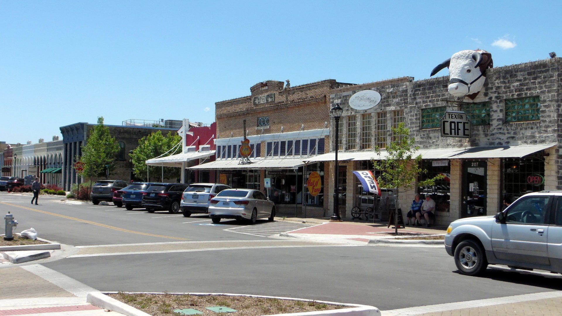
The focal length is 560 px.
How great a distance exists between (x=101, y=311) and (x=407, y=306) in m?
4.22

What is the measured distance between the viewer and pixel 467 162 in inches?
843

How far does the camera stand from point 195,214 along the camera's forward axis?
98.2 feet

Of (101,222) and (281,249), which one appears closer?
(281,249)

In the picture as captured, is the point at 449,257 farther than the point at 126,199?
No

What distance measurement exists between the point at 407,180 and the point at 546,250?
9932 millimetres

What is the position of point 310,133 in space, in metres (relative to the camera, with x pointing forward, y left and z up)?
(29.17, -1.53, 1.27)

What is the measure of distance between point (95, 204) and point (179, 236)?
2104 cm

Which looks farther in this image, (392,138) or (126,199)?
(126,199)

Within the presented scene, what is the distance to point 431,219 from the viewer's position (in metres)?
22.2

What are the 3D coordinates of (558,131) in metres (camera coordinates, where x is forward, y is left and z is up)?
(18.47, -9.22, 0.89)

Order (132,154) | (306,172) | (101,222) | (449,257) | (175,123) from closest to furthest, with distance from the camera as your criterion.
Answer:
(449,257)
(101,222)
(306,172)
(132,154)
(175,123)

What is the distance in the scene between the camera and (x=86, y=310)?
7453 millimetres

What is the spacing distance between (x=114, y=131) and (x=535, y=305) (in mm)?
58065

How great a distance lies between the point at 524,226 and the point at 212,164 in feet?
88.4

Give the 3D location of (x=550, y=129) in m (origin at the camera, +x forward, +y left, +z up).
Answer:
(18.64, -9.04, 0.96)

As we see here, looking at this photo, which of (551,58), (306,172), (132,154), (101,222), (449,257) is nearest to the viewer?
(449,257)

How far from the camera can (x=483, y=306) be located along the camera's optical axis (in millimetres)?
8047

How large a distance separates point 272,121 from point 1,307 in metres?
25.2

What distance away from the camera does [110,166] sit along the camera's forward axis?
2122 inches

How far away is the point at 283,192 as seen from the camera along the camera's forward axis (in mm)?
30812

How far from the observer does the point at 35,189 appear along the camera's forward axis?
34.5 meters

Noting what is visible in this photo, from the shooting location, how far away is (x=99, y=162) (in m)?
52.5
